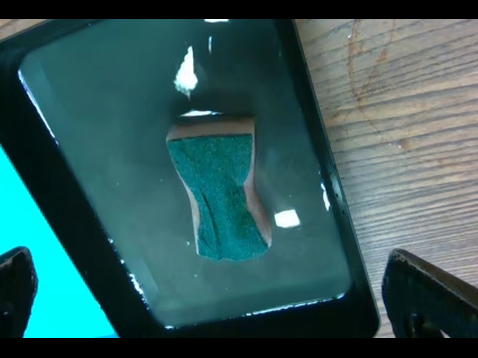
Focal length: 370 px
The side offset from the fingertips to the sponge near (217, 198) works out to 0.2 in right.
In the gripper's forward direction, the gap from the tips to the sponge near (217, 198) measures 4.9 in.
